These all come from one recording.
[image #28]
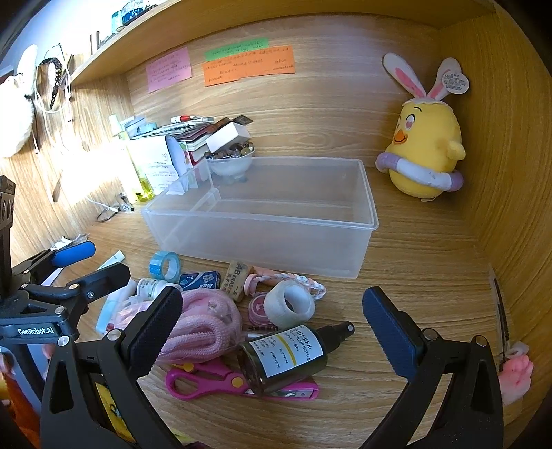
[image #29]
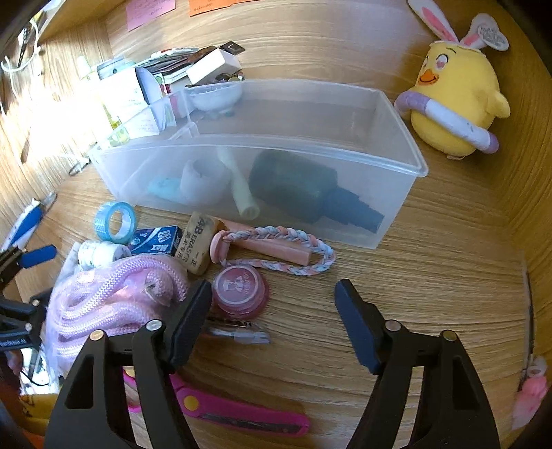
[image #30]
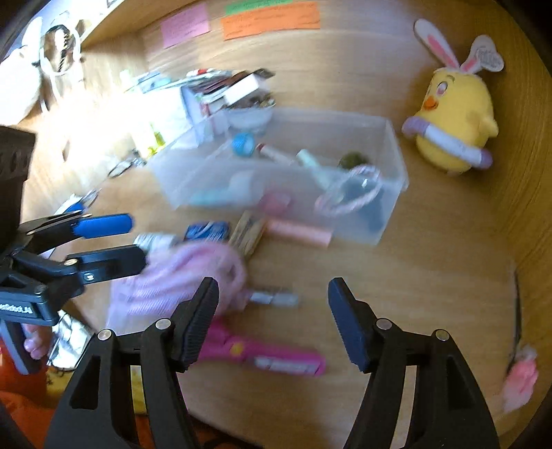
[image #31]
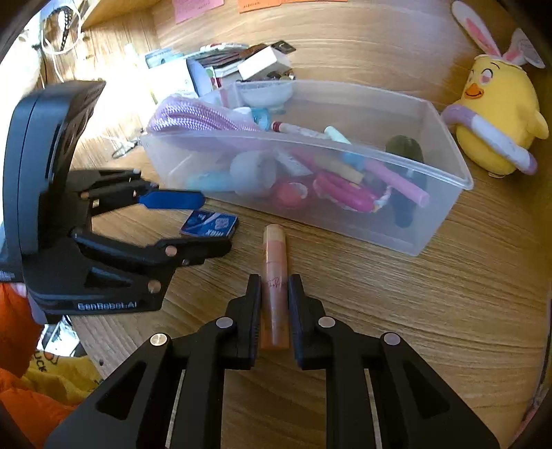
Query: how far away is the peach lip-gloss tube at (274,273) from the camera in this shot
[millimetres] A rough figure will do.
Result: Maybe 126 millimetres.
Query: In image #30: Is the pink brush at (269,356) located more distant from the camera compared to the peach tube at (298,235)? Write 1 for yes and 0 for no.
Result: 0
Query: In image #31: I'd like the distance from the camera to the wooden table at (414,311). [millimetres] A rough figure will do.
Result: 106 millimetres.
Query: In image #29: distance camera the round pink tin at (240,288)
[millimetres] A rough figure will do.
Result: Roughly 116 millimetres from the viewpoint.
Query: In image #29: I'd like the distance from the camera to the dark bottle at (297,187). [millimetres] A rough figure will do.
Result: Close to 115 millimetres.
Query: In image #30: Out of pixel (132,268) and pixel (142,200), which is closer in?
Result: Pixel (132,268), by the look of it.
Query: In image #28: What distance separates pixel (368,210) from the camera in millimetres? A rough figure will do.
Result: Pixel (368,210) sits about 189 millimetres away.
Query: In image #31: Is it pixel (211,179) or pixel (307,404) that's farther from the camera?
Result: The farther one is pixel (211,179).
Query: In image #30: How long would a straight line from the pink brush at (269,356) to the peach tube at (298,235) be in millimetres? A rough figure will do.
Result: My estimate is 109 millimetres.
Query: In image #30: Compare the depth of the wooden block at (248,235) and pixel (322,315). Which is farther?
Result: The wooden block at (248,235) is farther.
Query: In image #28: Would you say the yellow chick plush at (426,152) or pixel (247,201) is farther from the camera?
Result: It would be pixel (247,201).
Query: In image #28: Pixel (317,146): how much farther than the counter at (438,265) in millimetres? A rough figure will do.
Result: Estimated 232 millimetres.
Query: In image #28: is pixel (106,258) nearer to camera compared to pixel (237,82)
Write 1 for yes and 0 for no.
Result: 1
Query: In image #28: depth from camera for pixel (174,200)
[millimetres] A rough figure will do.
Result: 276 millimetres, roughly.
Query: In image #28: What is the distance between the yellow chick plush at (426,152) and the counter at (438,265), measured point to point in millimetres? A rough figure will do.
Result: It comes to 160 millimetres.
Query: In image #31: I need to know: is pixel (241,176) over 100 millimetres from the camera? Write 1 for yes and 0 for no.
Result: 1
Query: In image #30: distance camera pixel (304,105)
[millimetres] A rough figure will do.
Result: The camera is 389 millimetres from pixel (304,105).
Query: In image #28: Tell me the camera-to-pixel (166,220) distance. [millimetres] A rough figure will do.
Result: Estimated at 223 millimetres.
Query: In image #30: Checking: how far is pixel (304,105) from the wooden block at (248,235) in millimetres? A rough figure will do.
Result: About 341 millimetres apart.
